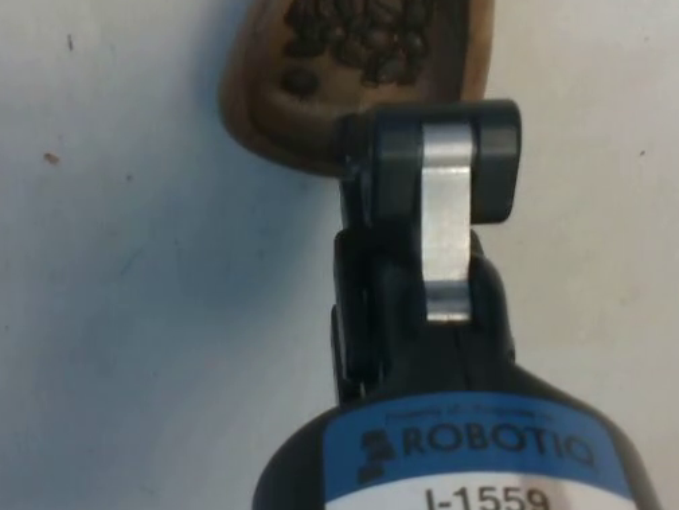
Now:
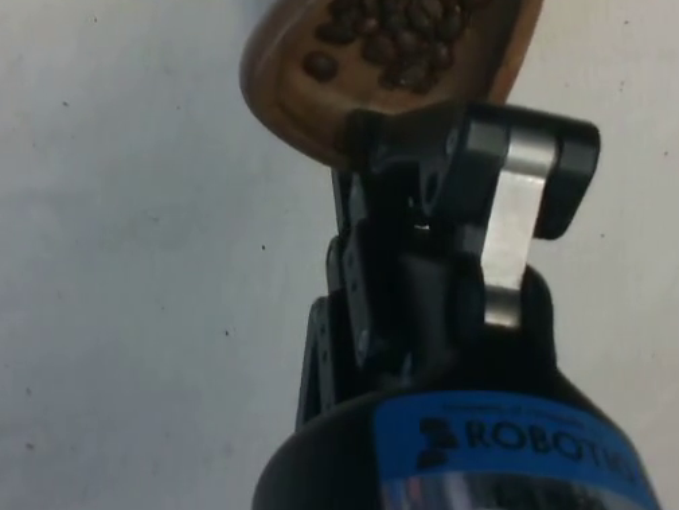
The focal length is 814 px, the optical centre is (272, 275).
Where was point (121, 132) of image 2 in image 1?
out of view
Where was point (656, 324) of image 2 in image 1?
out of view
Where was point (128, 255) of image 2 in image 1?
out of view
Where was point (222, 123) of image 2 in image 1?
out of view
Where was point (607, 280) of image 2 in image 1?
out of view
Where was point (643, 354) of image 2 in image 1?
out of view
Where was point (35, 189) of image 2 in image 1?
out of view
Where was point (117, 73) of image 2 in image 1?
out of view
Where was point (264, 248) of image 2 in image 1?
out of view
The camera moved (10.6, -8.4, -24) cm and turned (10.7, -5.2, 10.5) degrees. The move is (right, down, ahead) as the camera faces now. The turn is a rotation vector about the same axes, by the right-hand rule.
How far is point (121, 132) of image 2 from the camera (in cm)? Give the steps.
Match in image 1: out of view, so can't triangulate
Depth ≈ 44.8 cm
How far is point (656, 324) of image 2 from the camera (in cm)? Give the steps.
Match in image 1: out of view, so can't triangulate
Depth ≈ 52.0 cm
